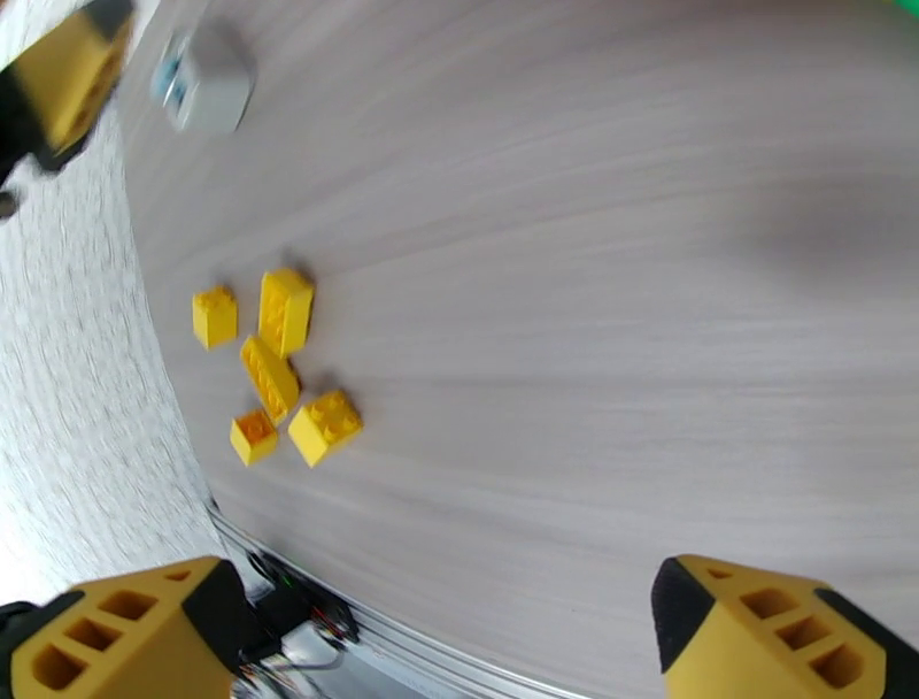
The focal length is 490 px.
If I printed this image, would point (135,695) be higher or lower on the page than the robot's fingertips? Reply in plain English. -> Point (135,695) is lower in the image.
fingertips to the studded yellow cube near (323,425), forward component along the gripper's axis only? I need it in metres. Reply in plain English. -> The gripper's remaining advance to be level with the studded yellow cube near (323,425) is 0.186m.
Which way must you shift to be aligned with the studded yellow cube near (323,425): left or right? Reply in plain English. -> Compared with the jaws, the studded yellow cube near (323,425) is off to the left.
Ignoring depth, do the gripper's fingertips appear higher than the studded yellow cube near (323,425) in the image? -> No.
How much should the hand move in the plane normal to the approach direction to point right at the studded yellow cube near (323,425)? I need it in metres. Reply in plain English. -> The sideways and vertical offset from the gripper's axis to the studded yellow cube near (323,425) is 0.086m to the left and 0.092m down.
